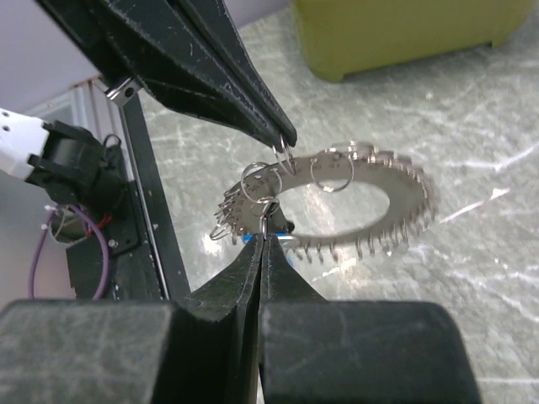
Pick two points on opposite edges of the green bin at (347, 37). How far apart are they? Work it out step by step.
Actual size ~ 31.4 cm
Opposite edges: (299, 40), (504, 40)
Size in pixels = 504 - 299 = 205 px
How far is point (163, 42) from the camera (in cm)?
13.1
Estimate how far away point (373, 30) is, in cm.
44.8
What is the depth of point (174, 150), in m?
0.549
